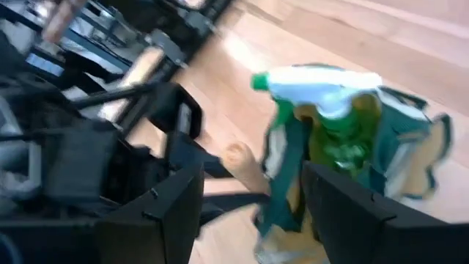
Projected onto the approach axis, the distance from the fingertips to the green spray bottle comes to 9.4 centimetres.
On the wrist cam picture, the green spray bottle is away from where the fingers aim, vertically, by 2.2 centimetres up.
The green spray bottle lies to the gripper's right.
